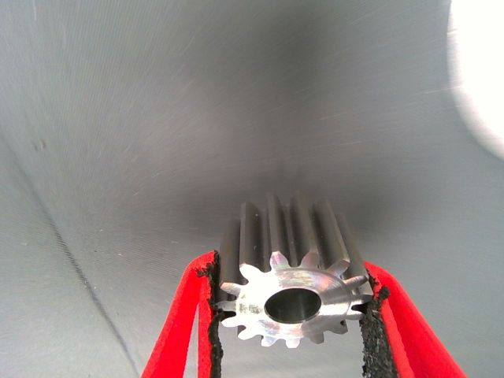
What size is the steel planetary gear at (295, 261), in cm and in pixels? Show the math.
Real span ≈ 4.5 cm
Endpoints: (292, 347), (299, 194)
Span in pixels = √((299 - 292)² + (347 - 194)²) = 153 px
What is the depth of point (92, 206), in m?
0.129
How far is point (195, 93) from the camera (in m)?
0.108
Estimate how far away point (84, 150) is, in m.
0.116
